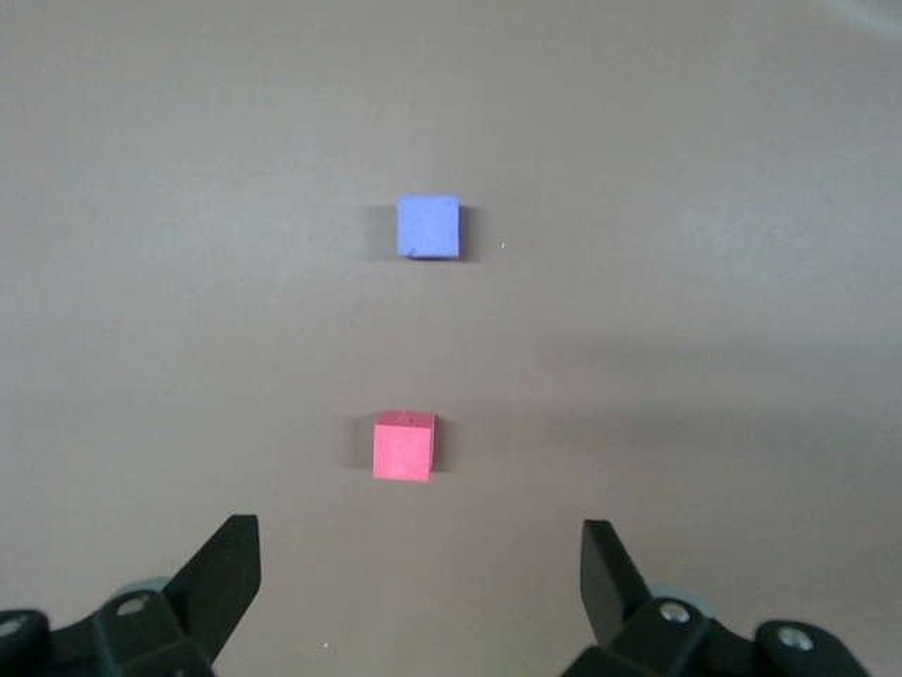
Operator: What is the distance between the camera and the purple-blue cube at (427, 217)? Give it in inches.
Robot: 21.7 in.
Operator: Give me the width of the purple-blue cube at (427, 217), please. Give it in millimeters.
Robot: 60 mm.
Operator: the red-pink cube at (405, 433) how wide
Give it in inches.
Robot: 2.4 in.
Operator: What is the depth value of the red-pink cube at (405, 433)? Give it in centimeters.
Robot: 57.8 cm.
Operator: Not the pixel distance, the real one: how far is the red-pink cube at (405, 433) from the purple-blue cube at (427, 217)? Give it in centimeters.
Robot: 22.5 cm.
